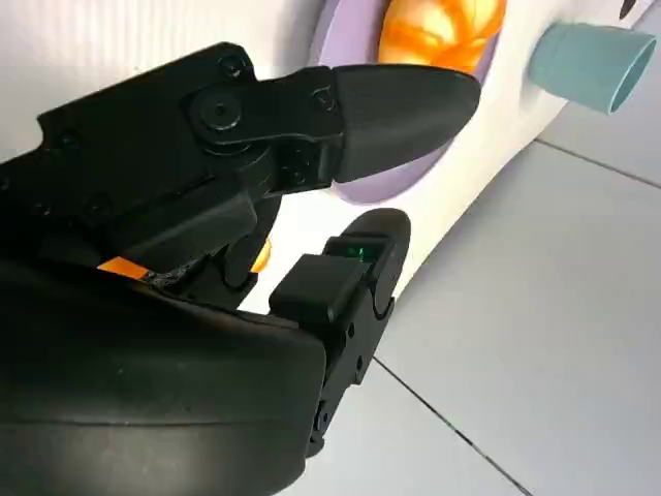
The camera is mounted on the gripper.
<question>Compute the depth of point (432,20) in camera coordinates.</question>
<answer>About 236 mm.</answer>
